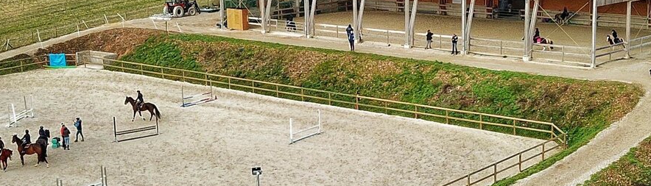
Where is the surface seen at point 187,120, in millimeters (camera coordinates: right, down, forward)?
(-5185, 1053, 39638)

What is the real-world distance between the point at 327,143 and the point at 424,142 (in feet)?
10.8

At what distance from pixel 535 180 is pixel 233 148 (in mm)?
10912

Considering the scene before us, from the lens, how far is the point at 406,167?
108 ft

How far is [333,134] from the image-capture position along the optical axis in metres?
36.9

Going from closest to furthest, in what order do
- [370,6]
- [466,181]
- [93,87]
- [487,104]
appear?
[466,181] < [487,104] < [93,87] < [370,6]

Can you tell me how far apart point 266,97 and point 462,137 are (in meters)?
10.2

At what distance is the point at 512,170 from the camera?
1260 inches

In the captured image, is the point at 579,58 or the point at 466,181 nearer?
the point at 466,181

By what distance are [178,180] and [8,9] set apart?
34.3m

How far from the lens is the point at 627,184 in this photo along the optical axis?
28765 millimetres

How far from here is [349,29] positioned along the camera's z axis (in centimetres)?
4505

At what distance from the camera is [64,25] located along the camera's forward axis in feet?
190

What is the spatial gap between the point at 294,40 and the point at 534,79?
13.8m

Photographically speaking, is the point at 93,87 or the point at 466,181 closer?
the point at 466,181

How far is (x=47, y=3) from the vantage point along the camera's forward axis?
63975 millimetres

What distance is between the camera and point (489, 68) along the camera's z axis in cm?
4065

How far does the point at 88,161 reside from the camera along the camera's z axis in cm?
3474

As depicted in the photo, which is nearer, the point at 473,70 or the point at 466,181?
the point at 466,181

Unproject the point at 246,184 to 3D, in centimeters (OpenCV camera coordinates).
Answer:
(-238, 277, 3172)

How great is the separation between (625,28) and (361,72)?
13.1 m

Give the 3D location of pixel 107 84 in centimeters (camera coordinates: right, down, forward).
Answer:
(-957, -38, 4634)

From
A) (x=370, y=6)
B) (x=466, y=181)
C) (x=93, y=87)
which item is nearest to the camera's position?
(x=466, y=181)
